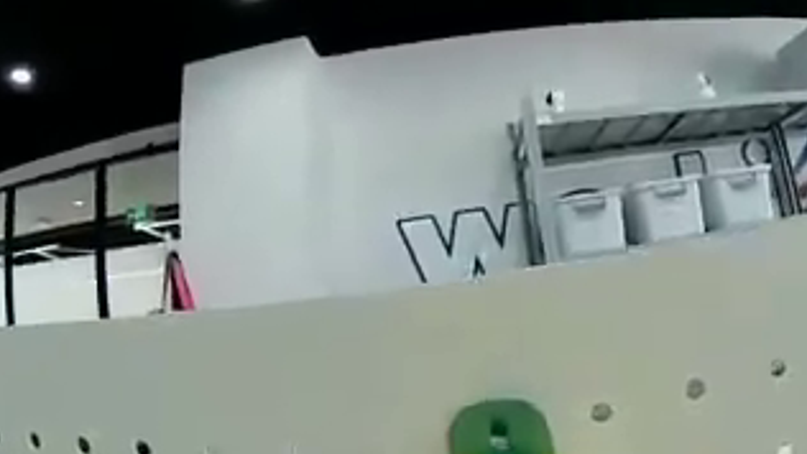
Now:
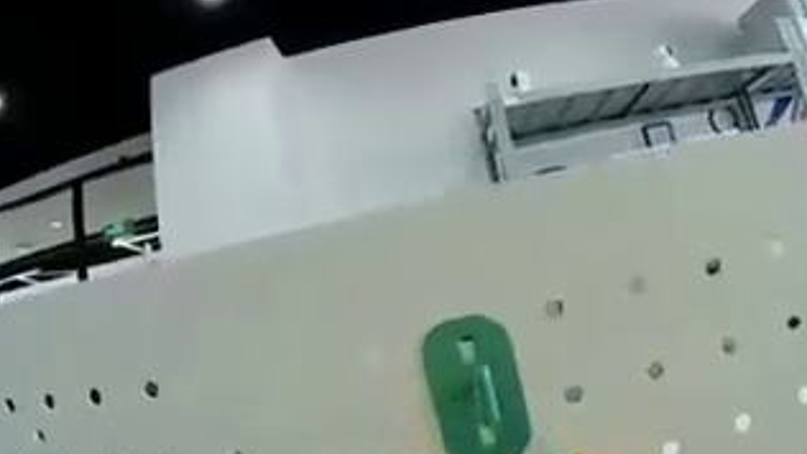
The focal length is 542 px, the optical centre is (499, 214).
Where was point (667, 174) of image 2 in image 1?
[737, 262]
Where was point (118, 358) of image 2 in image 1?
[107, 409]
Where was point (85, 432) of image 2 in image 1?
out of view
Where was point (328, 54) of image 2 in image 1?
[365, 57]
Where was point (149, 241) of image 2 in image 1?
[170, 227]
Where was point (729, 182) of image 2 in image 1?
[801, 273]
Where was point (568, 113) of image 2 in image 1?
[601, 136]
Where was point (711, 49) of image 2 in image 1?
[748, 81]
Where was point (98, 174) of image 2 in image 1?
[123, 158]
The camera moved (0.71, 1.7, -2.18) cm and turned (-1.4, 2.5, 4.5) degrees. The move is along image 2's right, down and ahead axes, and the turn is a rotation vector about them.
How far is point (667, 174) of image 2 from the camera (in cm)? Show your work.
Match in image 1: (737, 262)
Lens distortion: too large to triangulate
Estimated depth ≈ 16.0 cm
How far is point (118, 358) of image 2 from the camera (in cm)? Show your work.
Match in image 1: (107, 409)
Lens distortion: too large to triangulate
Estimated depth ≈ 14.0 cm
